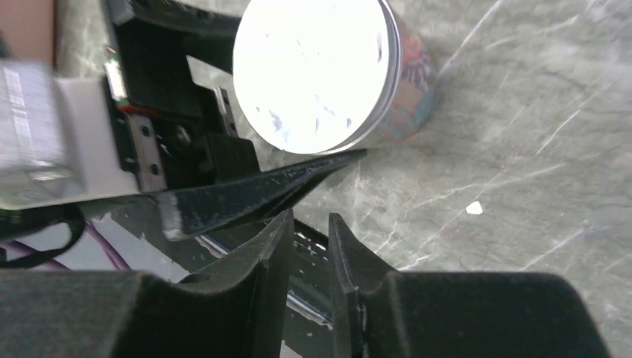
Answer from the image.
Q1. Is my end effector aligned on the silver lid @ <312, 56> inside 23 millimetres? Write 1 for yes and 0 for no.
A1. 0

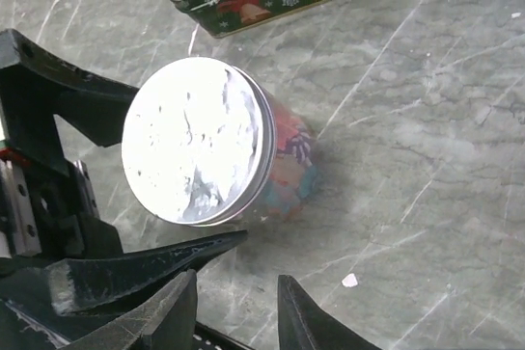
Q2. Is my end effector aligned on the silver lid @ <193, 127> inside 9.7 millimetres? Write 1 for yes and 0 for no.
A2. 0

